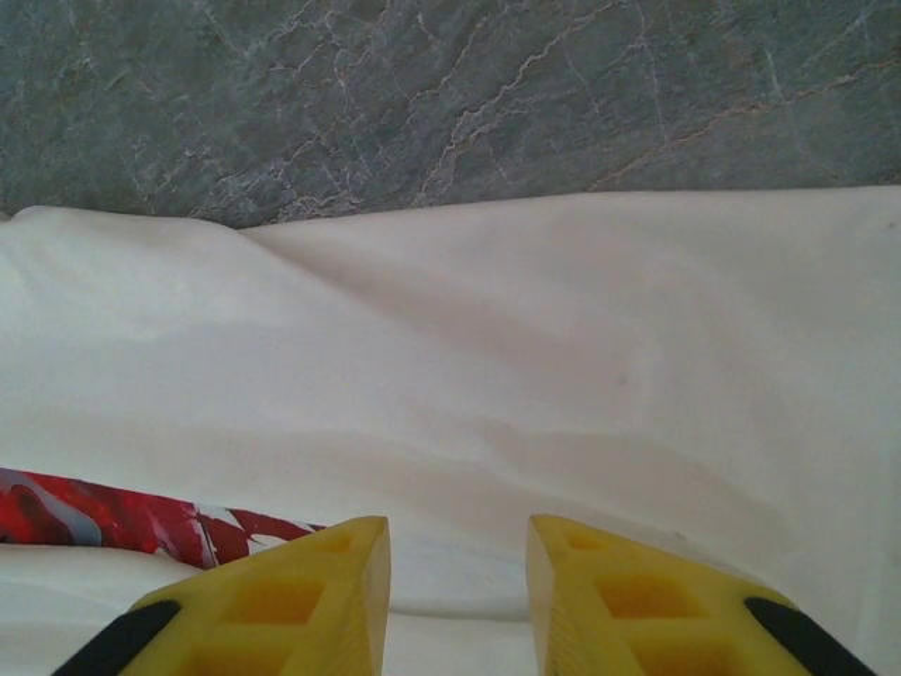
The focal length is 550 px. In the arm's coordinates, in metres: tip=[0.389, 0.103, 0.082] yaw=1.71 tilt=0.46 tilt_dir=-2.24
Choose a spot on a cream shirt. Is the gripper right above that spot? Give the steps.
Cream shirt: at (493, 352)
Spot straight below the gripper: (530, 435)
Error right in the picture ≈ -0.010 m
Error up in the picture ≈ 0.023 m
Picture right, in the arm's axes = (cos(yaw), sin(yaw)) = (cos(1.71), sin(1.71)) = (-0.139, 0.990)
Picture up, in the arm's axes = (-sin(yaw), cos(yaw)) = (-0.990, -0.139)
Move = error right × picture right + error up × picture up = -0.010 × (-0.139, 0.990) + 0.023 × (-0.990, -0.139) = (-0.021, -0.013) m
Goal = tip + move = (0.389, 0.103) + (-0.021, -0.013) = (0.368, 0.090) m
Distance to move = √((-0.021)² + (-0.013)²) = 0.025 m
Lined up (within 0.02 m)? 0.025 ≥ 0.02, so no
